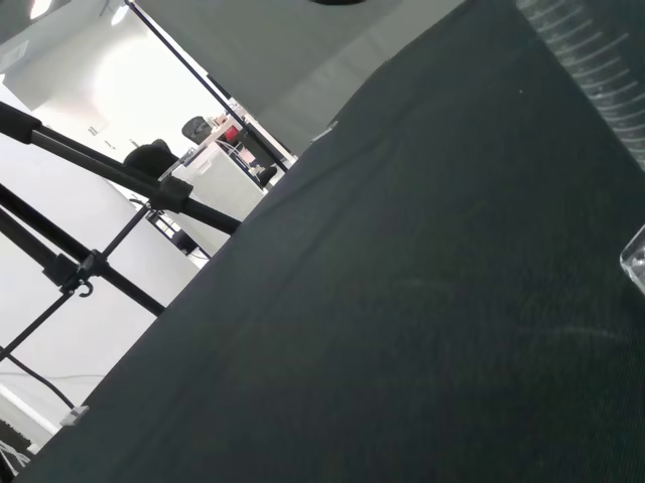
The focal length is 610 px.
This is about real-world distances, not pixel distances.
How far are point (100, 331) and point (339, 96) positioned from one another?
54.77 inches

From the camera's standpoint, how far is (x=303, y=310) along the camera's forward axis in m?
0.317

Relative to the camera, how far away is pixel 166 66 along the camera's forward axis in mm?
5912

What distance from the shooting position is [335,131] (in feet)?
2.334

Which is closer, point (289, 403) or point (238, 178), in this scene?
point (289, 403)

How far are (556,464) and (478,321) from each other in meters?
0.067

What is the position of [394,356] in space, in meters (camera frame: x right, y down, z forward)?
(0.024, 0.040, 0.215)

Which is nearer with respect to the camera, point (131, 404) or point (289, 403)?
point (289, 403)

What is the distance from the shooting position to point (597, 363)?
0.146 metres

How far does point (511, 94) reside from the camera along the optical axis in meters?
0.349

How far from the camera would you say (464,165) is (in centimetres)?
31.5

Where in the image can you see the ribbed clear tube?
[594, 71]

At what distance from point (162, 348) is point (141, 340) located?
10.2 centimetres

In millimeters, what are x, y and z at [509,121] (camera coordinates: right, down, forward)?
(94, -62, 317)

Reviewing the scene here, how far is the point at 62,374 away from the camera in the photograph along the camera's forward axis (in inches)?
90.71

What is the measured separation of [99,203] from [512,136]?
289.9cm

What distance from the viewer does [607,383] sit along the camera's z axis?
14.0 centimetres

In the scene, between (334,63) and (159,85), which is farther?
(159,85)
